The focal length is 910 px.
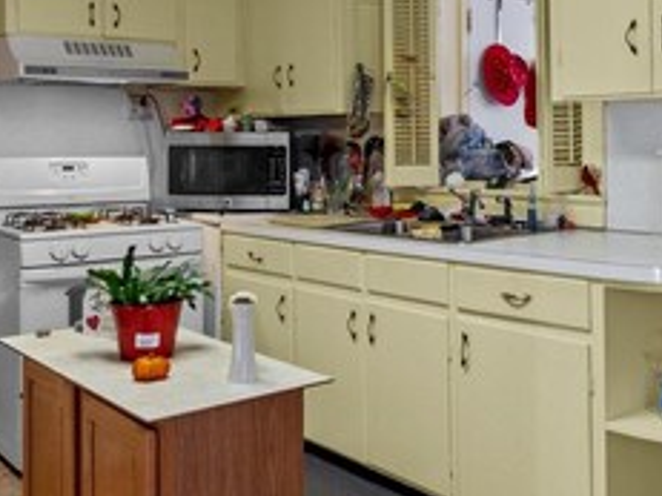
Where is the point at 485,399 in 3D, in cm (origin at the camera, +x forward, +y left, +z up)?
(285, -48, -47)

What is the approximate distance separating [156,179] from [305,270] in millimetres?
1387

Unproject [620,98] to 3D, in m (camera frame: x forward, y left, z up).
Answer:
(2.99, -0.97, 0.50)

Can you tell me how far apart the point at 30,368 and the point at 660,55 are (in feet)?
6.63

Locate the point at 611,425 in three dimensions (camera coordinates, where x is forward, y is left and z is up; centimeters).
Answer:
(250, -77, -48)

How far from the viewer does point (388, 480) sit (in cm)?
335

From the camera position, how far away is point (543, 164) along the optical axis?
3461 mm

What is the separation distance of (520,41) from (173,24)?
167cm

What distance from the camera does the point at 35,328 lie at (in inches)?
142

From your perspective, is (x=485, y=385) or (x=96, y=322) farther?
(x=485, y=385)

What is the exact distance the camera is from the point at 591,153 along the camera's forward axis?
10.8 feet

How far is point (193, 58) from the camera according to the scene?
4.45m

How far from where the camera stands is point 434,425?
3056 millimetres

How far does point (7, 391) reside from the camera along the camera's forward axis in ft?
12.2

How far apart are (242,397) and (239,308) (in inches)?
7.2

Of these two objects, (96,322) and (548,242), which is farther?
(548,242)

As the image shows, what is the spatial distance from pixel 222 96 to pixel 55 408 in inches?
121

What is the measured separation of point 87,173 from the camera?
4.33m

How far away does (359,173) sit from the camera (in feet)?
14.0

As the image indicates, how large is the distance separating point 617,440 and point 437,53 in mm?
2078
